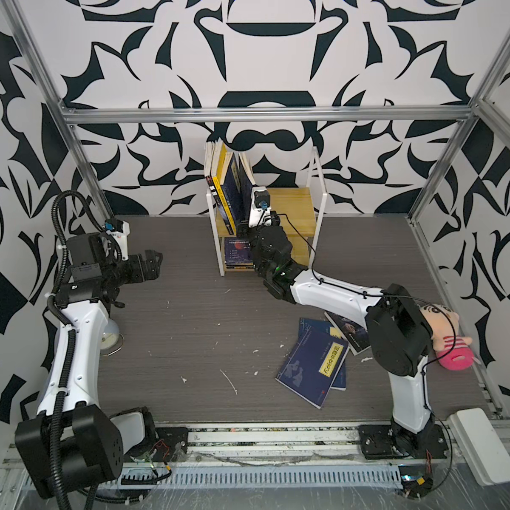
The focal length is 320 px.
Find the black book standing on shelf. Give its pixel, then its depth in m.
(212, 187), 0.774 m
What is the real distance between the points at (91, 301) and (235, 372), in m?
0.47
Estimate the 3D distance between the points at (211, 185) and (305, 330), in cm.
48.8
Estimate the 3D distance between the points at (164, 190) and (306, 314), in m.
0.67
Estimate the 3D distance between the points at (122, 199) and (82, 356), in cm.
88.5
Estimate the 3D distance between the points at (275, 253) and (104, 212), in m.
0.86
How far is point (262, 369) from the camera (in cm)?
86.9
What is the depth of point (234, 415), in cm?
80.7
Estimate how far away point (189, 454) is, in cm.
73.7
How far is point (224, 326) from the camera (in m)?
0.95
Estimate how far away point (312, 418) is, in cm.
79.6
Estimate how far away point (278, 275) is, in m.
0.70
